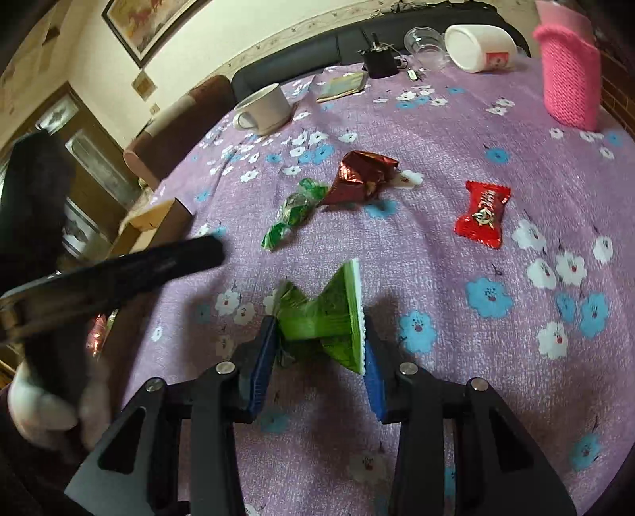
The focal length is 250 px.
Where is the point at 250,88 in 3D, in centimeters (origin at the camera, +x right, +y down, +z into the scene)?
(-43.4, -111.2, 128.1)

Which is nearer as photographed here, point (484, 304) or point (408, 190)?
point (484, 304)

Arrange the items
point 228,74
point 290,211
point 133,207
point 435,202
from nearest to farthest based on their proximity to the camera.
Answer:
1. point 435,202
2. point 290,211
3. point 228,74
4. point 133,207

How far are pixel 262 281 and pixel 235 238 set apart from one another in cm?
6.8

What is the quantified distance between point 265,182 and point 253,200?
0.025 meters

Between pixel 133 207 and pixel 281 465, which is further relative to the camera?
pixel 133 207

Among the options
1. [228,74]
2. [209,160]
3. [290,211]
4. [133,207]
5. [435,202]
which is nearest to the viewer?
[435,202]

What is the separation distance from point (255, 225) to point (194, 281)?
0.267 feet

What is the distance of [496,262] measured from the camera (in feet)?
0.359

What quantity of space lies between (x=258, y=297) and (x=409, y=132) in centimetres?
20.2

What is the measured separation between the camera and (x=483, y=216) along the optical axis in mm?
117

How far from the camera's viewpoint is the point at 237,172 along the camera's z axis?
0.984ft

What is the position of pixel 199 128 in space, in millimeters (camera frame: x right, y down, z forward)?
(-778, -861, 1313)

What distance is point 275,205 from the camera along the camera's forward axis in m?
0.219

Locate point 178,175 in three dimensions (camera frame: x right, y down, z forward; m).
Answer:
(-0.302, -0.181, 0.449)

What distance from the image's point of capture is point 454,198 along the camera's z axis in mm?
143

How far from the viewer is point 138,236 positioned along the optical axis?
0.376 metres

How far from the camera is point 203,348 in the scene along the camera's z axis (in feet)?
0.540

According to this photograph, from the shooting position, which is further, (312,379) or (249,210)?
(249,210)

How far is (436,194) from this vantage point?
15.1 cm

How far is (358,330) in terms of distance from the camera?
0.315 ft

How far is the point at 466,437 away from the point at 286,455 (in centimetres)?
9.5

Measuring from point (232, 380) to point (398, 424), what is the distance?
7.8 centimetres
